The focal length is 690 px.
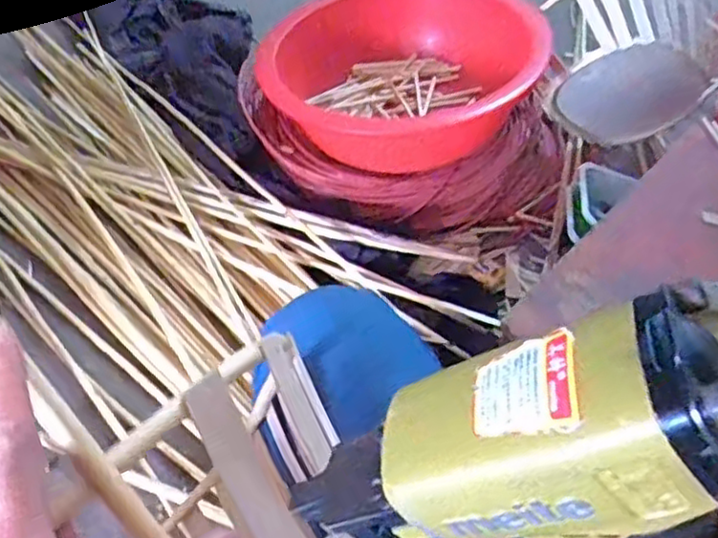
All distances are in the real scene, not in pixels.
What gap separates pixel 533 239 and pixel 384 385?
70.5cm

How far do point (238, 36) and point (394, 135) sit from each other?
398 mm

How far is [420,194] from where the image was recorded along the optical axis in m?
1.092

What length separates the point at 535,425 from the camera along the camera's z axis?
0.167 meters

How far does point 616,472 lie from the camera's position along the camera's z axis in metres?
0.160

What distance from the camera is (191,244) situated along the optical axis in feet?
3.350

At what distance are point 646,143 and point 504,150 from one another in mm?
370

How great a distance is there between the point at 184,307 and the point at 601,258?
54.4cm

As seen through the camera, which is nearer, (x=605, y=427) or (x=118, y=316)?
(x=605, y=427)

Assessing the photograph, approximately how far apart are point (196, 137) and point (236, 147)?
0.254ft

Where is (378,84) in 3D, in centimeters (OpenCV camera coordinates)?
(3.3, -32.0, 120.0)

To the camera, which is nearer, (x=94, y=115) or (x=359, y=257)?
(x=359, y=257)

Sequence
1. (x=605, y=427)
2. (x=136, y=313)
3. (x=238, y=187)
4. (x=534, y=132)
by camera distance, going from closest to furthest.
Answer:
(x=605, y=427)
(x=136, y=313)
(x=238, y=187)
(x=534, y=132)

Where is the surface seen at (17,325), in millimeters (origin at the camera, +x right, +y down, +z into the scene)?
(-464, 77, 940)

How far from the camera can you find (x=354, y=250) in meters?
1.001

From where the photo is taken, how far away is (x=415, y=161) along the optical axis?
1.076 metres

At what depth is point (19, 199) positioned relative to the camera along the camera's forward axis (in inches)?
41.93

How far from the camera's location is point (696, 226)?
0.883 m

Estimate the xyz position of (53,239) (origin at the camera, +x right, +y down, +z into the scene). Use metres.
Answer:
(-0.453, -0.044, 1.024)

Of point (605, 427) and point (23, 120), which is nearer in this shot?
point (605, 427)

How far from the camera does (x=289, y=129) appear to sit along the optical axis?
1077 mm

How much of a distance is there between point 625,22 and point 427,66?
0.332 meters

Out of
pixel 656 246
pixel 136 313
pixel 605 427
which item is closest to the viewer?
pixel 605 427
